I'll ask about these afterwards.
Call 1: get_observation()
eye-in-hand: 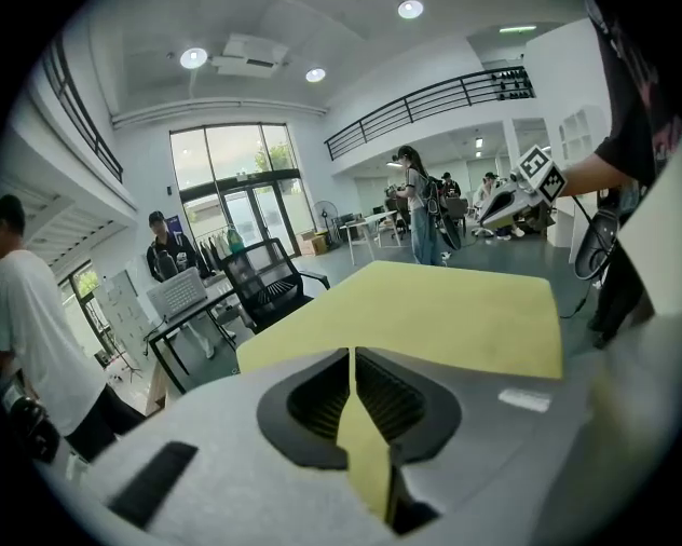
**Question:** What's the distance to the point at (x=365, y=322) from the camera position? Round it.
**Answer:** ~0.4 m

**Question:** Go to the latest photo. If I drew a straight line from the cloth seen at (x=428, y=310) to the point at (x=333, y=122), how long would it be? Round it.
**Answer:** ~6.5 m

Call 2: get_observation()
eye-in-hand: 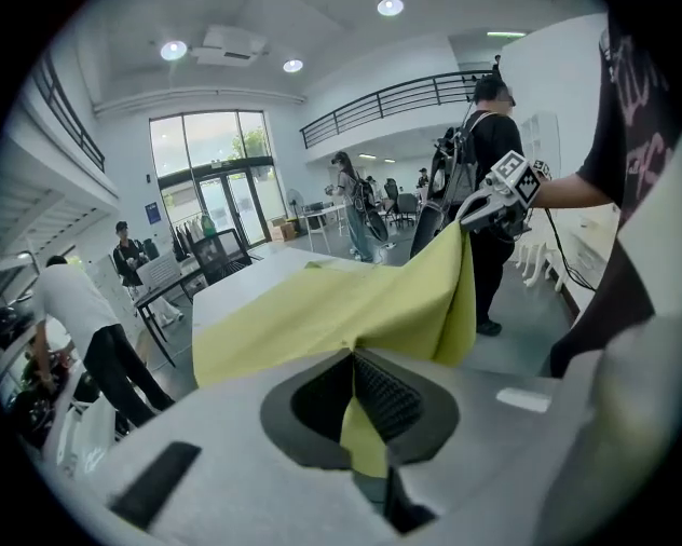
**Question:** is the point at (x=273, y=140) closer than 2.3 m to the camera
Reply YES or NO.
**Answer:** NO

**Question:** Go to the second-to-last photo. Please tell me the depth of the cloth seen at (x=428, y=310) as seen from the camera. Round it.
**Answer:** ~0.4 m

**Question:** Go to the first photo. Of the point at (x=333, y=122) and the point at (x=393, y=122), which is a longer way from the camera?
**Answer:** The point at (x=333, y=122)

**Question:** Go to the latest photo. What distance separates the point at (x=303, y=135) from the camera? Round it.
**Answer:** ~4.8 m

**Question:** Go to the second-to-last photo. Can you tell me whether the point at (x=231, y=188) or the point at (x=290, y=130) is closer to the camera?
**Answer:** The point at (x=231, y=188)

